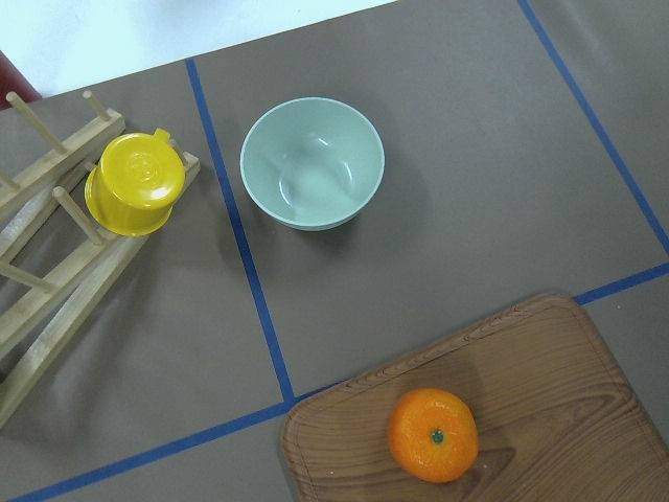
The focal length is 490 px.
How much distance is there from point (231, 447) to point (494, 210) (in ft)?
1.11

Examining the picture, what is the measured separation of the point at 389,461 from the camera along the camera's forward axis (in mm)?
408

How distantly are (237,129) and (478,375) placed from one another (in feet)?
1.15

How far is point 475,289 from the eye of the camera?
46.8 cm

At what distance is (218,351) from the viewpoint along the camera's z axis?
0.45 meters

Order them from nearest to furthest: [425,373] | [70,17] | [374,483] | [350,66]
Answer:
[374,483] < [425,373] < [350,66] < [70,17]

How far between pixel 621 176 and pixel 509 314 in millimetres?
202

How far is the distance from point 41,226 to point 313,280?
0.28 m

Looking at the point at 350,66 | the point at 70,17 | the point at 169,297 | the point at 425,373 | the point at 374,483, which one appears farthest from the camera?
the point at 70,17

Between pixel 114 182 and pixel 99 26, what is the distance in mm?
458

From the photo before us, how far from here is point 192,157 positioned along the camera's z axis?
498 mm

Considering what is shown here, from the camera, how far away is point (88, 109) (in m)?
0.53

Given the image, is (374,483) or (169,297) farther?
(169,297)

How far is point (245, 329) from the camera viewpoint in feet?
1.50

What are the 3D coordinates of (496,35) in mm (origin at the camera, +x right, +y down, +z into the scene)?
(190, -258, 572)

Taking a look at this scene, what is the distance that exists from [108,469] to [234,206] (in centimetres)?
26.4

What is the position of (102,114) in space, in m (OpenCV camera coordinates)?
(-0.232, -0.140, 0.486)

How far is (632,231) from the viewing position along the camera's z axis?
48.6cm

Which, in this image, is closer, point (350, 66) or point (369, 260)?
point (369, 260)

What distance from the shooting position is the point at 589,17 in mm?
580

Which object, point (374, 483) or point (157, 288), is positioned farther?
point (157, 288)

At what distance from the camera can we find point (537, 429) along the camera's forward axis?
1.368ft

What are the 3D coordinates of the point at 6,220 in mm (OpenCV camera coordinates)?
(-322, -33, 475)
